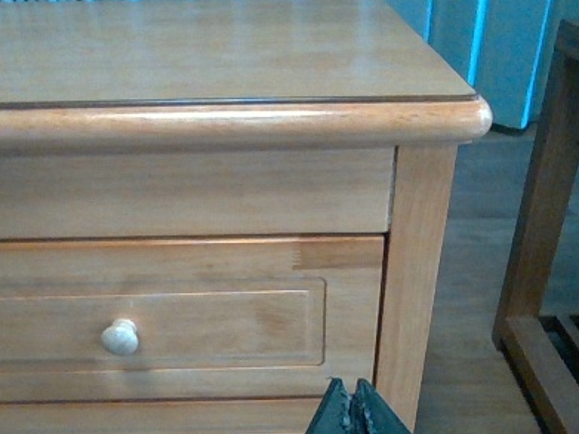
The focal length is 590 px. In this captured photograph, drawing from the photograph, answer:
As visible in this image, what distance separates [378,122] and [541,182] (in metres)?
0.48

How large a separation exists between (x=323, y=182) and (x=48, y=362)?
0.822 feet

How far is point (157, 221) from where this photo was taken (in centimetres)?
38.4

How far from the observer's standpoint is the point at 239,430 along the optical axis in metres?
0.48

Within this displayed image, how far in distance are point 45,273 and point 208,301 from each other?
11.2cm

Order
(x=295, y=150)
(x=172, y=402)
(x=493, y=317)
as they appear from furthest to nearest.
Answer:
(x=493, y=317)
(x=172, y=402)
(x=295, y=150)

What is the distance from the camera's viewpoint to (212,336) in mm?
428

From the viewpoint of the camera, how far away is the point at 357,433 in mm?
81

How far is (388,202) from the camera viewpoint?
0.38m

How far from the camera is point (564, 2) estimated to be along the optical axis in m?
1.47

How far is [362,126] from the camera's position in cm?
34.5

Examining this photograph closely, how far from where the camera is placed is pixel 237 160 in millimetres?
364

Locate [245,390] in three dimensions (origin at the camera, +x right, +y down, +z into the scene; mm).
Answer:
(-35, 137, 456)

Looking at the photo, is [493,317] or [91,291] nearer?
[91,291]

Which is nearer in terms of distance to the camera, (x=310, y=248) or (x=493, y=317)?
(x=310, y=248)

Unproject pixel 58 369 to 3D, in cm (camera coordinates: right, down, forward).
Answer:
(-17.7, 11.7, 44.1)

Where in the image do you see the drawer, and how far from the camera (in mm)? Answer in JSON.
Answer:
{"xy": [117, 322], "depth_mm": 415}

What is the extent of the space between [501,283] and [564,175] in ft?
1.11
